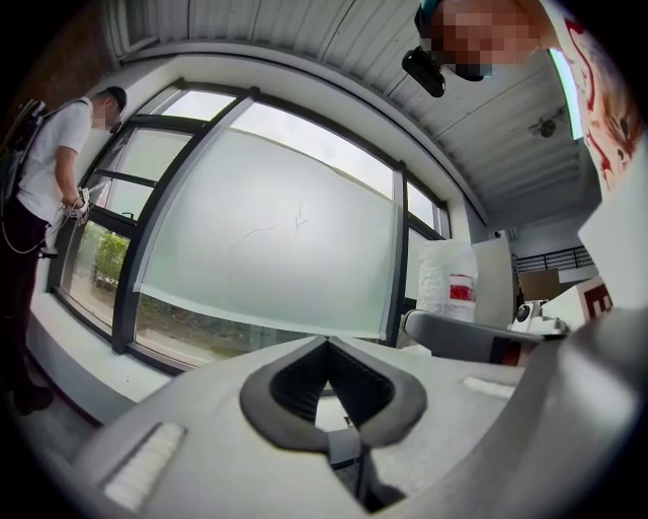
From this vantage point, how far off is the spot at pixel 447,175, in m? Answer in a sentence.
The camera sees the spot at pixel 447,175 at a depth of 1.320 m.
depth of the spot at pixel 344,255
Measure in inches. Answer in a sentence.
Seen from the camera, the spot at pixel 344,255 lies at a depth of 39.6 in.
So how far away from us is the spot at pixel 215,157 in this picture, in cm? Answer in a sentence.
The camera sees the spot at pixel 215,157 at a depth of 74.7 cm.
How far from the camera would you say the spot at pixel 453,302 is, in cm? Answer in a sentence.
Looking through the camera, the spot at pixel 453,302 is about 44.7 cm away.
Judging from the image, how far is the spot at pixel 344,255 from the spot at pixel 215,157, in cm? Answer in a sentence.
The spot at pixel 344,255 and the spot at pixel 215,157 sit about 108.6 cm from each other.
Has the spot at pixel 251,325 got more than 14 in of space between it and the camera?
yes
